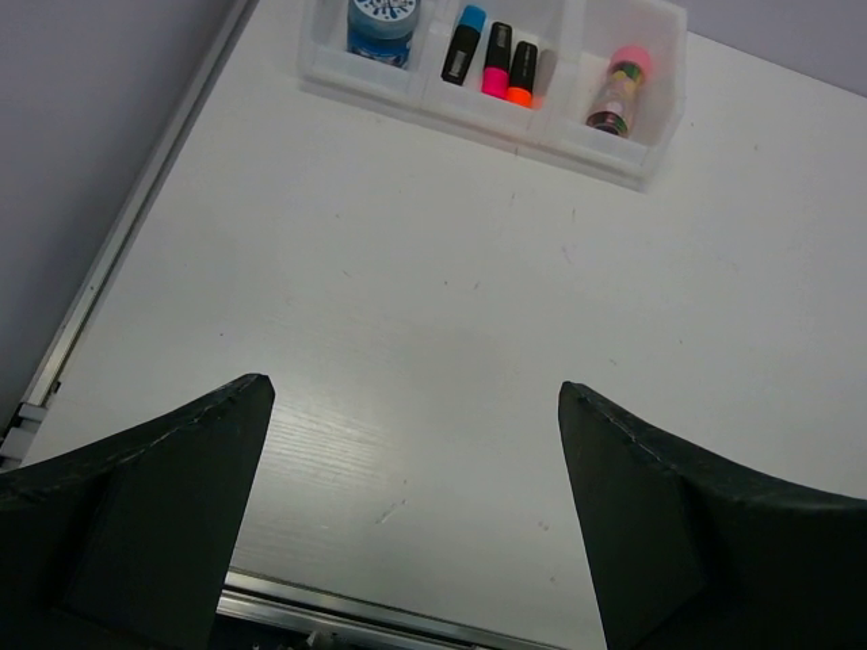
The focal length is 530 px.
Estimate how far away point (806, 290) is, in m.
0.55
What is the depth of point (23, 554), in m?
0.06
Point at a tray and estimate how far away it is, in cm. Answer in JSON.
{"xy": [487, 119], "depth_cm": 51.1}
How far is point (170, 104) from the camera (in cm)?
50.5
